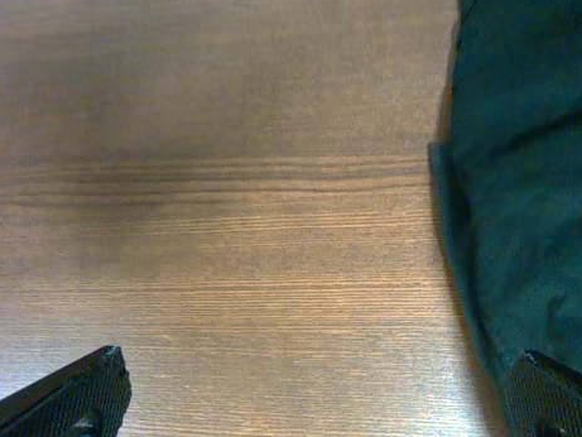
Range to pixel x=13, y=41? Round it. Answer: Around 0.40 metres
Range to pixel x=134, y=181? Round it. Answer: Around 0.35 metres
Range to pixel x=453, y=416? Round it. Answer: Around 0.27 metres
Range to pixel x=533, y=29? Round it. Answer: Around 0.29 metres
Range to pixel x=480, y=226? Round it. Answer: Around 0.25 metres
